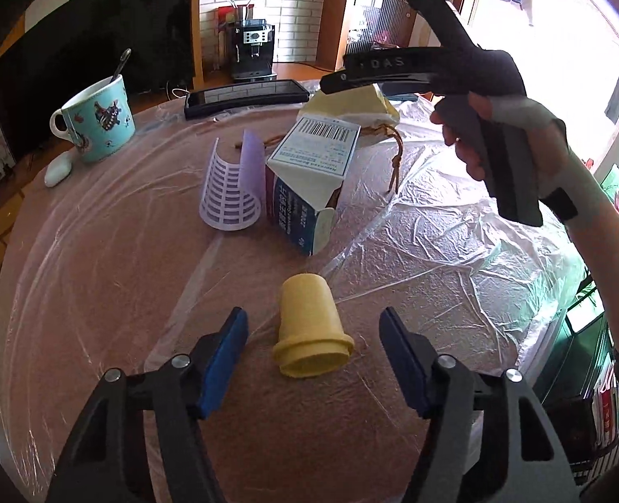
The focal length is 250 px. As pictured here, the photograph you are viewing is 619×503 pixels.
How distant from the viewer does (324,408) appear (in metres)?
0.104

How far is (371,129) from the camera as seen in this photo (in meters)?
0.190

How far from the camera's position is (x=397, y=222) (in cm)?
17.7

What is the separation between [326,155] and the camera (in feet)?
0.458

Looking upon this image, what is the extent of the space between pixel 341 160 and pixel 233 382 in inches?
5.27

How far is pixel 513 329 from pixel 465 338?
5.5cm

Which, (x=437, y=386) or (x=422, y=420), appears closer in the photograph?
(x=437, y=386)

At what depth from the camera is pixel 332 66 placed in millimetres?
1287

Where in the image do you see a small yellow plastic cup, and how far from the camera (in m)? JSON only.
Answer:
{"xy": [311, 329], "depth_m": 0.094}

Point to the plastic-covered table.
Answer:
(92, 280)

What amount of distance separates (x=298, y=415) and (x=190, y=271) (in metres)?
0.100

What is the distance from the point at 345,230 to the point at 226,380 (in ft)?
0.392

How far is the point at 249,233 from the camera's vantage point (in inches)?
6.20

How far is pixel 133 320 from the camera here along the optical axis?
11.4cm

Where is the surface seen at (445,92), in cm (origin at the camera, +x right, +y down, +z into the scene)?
(9.1, -10.8, 12.5)

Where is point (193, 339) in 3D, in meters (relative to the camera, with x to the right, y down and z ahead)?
(-0.061, 0.046, 0.115)

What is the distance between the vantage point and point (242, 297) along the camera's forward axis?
5.23 inches

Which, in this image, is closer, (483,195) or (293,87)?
(483,195)

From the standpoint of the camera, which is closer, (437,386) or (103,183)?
(437,386)
